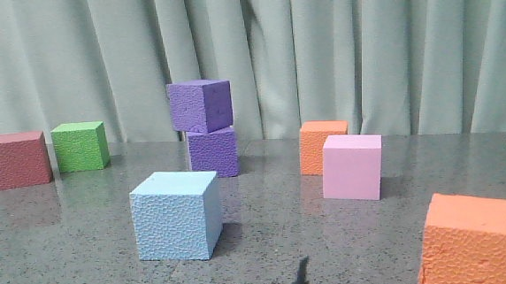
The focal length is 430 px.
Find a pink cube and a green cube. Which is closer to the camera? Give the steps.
Pink cube: pixel (350, 157), depth ≈ 46.3 cm
Green cube: pixel (80, 142), depth ≈ 61.5 cm
Depths: 46.3 < 61.5
Closer: pink cube
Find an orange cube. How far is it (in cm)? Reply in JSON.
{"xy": [476, 238], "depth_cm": 25.9}
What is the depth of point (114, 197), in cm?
51.9
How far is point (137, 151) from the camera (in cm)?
72.4
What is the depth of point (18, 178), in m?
0.567
